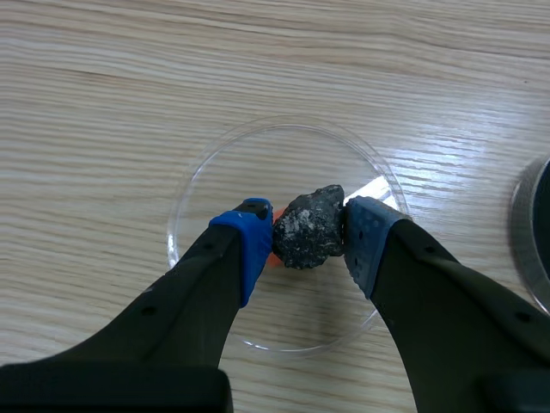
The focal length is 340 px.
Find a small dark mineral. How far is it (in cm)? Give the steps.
Location: (308, 228)
Edge pixels: (308, 194), (308, 268)
Size in the image = 268 - 194 = 74 px
True size ≈ 3.0 cm
Distance = focal length × true size / size in the image = 340 × 3.0 / 74 = 13.8 cm
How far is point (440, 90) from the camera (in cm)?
15.3
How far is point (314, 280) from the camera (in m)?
0.134
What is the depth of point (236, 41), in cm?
16.1
